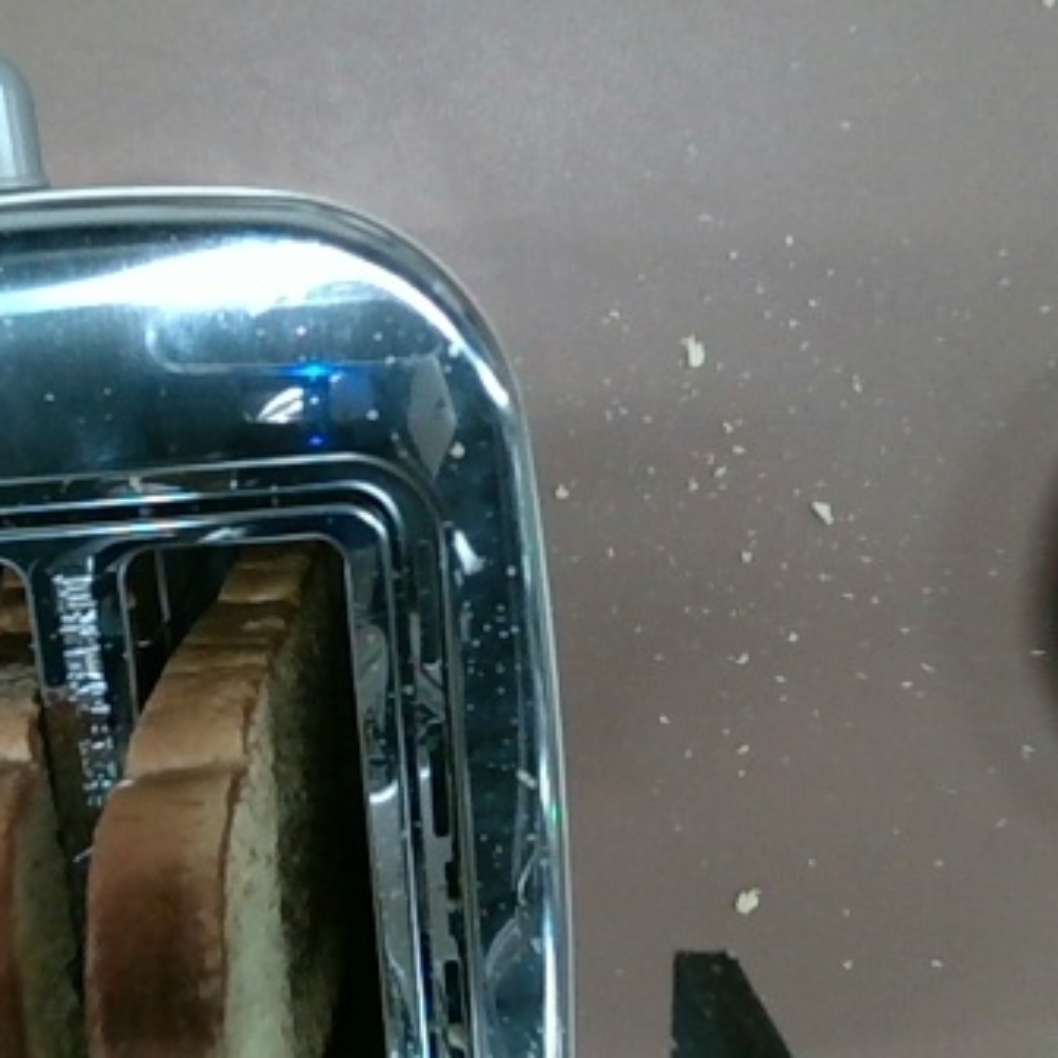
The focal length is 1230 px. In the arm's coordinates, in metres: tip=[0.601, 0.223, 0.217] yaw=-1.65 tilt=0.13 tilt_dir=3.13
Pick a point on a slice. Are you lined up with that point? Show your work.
Slice: at (225, 841)
Spot straight below the gripper: (333, 776)
Error right in the picture ≈ -0.013 m
Error up in the picture ≈ 0.014 m, after correcting for the viewing angle (in raw pixels, the point is below the landing spot)
Picture right, in the arm's axes = (cos(yaw), sin(yaw)) = (cos(-1.65), sin(-1.65)) = (-0.079, -0.997)
Picture up, in the arm's axes = (-sin(yaw), cos(yaw)) = (0.997, -0.079)
Move = error right × picture right + error up × picture up = -0.013 × (-0.079, -0.997) + 0.014 × (0.997, -0.079) = (0.015, 0.012) m
Goal = tip + move = (0.601, 0.223) + (0.015, 0.012) = (0.616, 0.235) m
Length of the move = √(0.015² + 0.012²) = 0.019 m
Lined up (within 0.02 m)? 0.019 < 0.02, so yes
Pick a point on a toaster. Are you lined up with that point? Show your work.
Toaster: at (71, 393)
Spot straight below the gripper: (333, 776)
Error right in the picture ≈ -0.038 m
Error up in the picture ≈ 0.074 m
Picture right, in the arm's axes = (cos(yaw), sin(yaw)) = (cos(-1.65), sin(-1.65)) = (-0.079, -0.997)
Picture up, in the arm's axes = (-sin(yaw), cos(yaw)) = (0.997, -0.079)
Move = error right × picture right + error up × picture up = -0.038 × (-0.079, -0.997) + 0.074 × (0.997, -0.079) = (0.077, 0.032) m
Goal = tip + move = (0.601, 0.223) + (0.077, 0.032) = (0.678, 0.255) m
Length of the move = √(0.077² + 0.032²) = 0.083 m
Lined up (within 0.02 m)? 0.083 ≥ 0.02, so no
